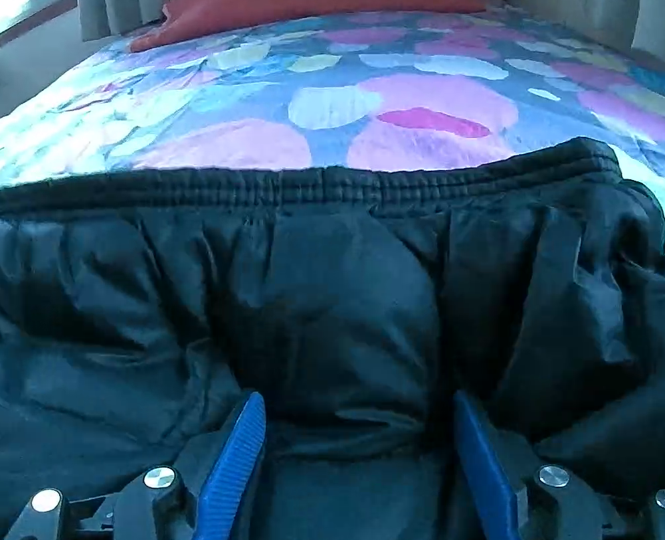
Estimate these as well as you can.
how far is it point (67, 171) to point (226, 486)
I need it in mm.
about 367 millimeters
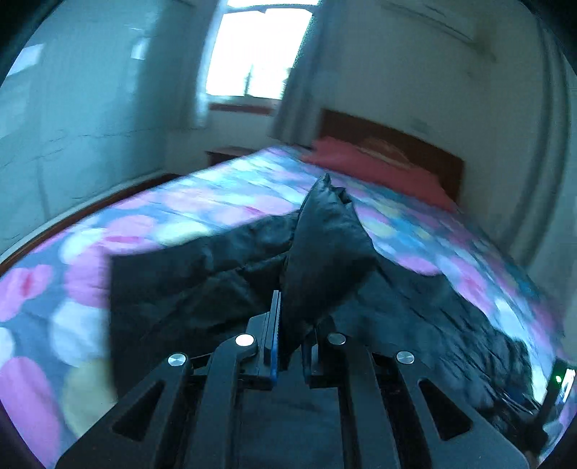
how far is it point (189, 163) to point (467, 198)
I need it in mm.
about 2509 millimeters
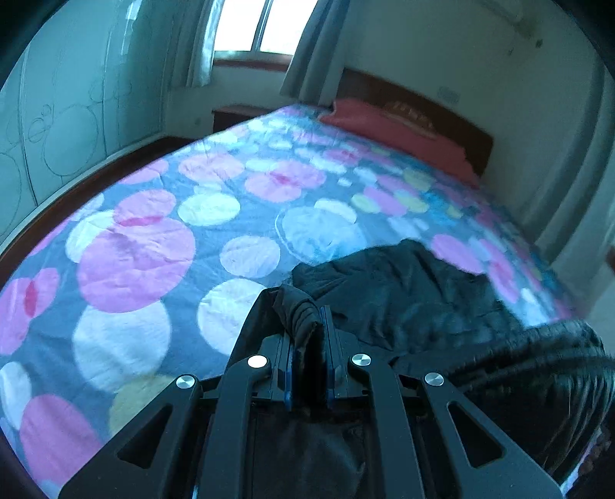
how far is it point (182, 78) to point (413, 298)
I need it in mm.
about 2216 millimeters
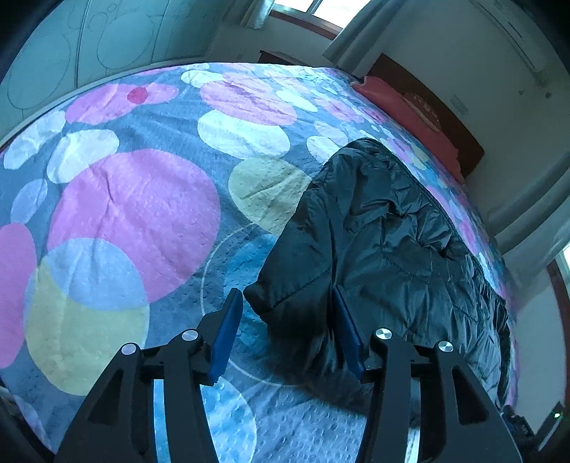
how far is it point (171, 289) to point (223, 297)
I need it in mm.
about 35 millimeters
